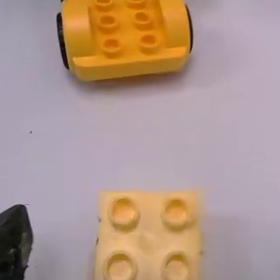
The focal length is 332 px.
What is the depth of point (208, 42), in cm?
18.6
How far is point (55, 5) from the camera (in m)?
0.20
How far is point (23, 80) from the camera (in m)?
0.16
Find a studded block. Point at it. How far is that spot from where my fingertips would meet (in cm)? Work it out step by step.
Where the fingertips would meet: at (173, 221), depth ~ 9.5 cm
Studded block: at (149, 244), depth ~ 9.7 cm
Ahead = object depth - fingertip depth = 9.7 - 9.5 = 0.2 cm
Right of the fingertips ~ -0.7 cm
Down from the fingertips ~ 0.7 cm
Straight-line distance = sqrt(ahead**2 + right**2 + down**2) = sqrt(0.2**2 + (-0.7)**2 + 0.7**2) = 1.0 cm
